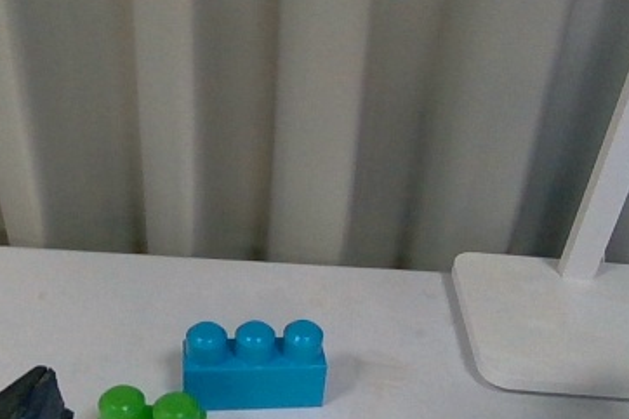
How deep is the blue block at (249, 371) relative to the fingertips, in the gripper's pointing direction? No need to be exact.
0.29 metres.
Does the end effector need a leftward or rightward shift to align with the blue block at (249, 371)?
Left.
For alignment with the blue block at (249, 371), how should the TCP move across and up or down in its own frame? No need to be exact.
Left by 0.03 metres and down by 0.23 metres.
